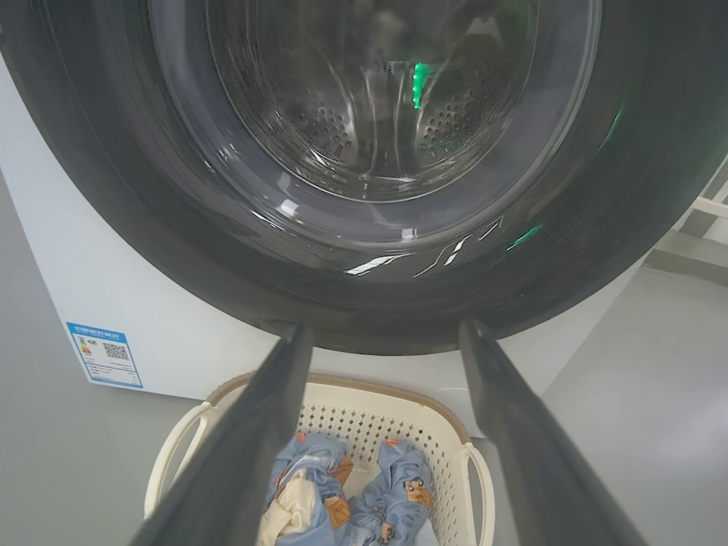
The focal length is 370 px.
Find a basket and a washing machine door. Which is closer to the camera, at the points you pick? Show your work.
Basket: at (442, 432), depth ≈ 44.2 cm
Washing machine door: at (139, 190), depth ≈ 28.8 cm
Compare the depths: 28.8 < 44.2
Closer to the camera: washing machine door
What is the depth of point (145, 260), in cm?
35.6
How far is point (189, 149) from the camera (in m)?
0.296
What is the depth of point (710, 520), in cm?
57.3
